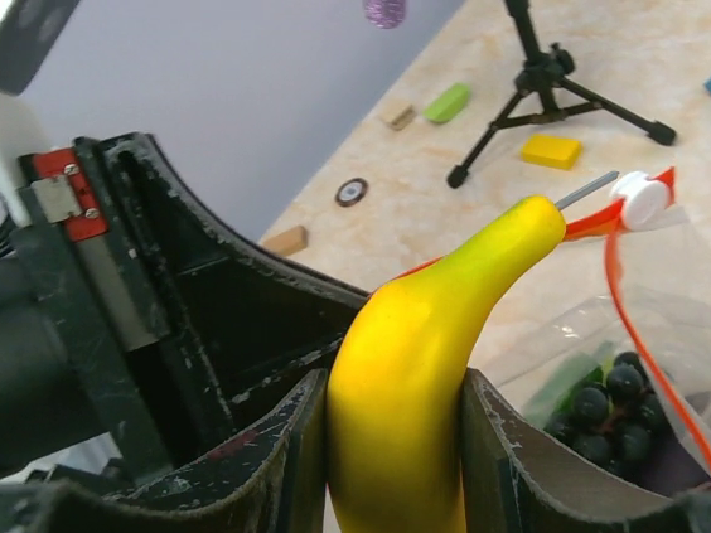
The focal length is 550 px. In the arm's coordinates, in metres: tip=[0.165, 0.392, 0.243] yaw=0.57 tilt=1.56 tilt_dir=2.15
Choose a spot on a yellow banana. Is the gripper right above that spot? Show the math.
Yellow banana: pixel (421, 318)
Where the gripper would land: (398, 381)
Gap right in the picture ≈ 0.019 m
Gap up in the picture ≈ -0.002 m
Picture right, in the arm's axes = (cos(yaw), sin(yaw)) = (cos(0.57), sin(0.57)) = (0.842, 0.540)
Picture up, in the arm's axes = (-sin(yaw), cos(yaw)) = (-0.540, 0.842)
Move = gap right × picture right + gap up × picture up = 0.019 × (0.842, 0.540) + (-0.002) × (-0.540, 0.842) = (0.017, 0.009) m
New position = tip + move = (0.165, 0.392) + (0.017, 0.009) = (0.182, 0.401) m
Length of the move = √(0.017² + 0.009²) = 0.019 m
Lined up (within 0.02 m)? 0.019 < 0.02, so yes
